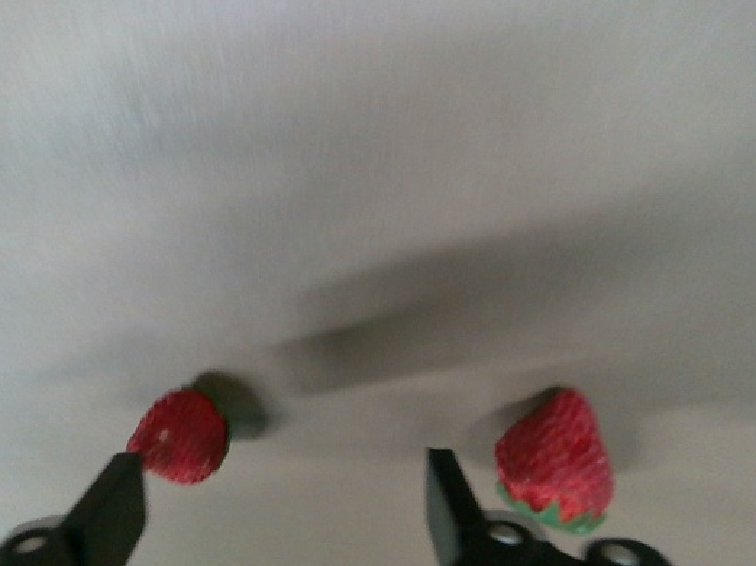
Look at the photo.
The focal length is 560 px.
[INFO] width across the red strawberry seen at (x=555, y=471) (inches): 1.2
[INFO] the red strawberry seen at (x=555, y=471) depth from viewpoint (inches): 6.1
